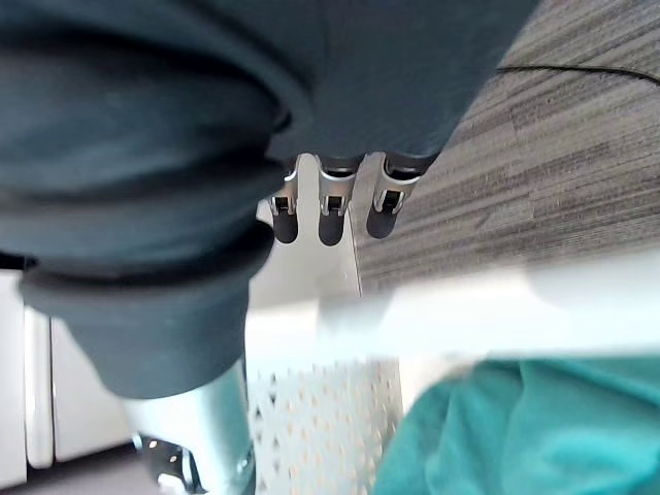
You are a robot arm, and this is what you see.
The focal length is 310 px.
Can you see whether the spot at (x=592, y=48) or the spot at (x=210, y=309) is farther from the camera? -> The spot at (x=592, y=48)
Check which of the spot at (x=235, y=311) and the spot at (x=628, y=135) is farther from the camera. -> The spot at (x=628, y=135)
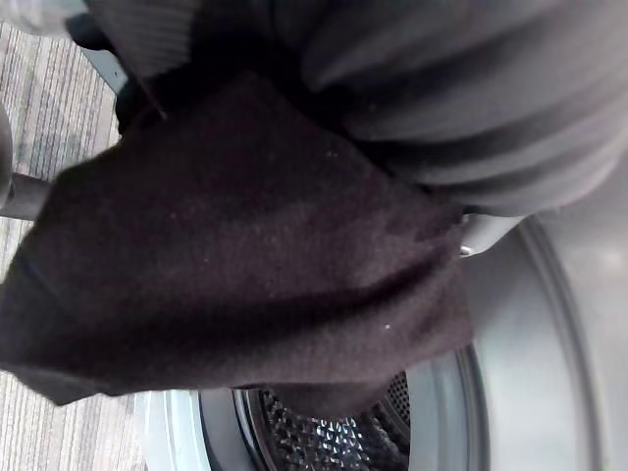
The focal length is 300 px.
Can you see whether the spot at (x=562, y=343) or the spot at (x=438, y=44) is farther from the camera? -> The spot at (x=562, y=343)
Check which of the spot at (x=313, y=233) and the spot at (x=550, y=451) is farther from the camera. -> The spot at (x=550, y=451)
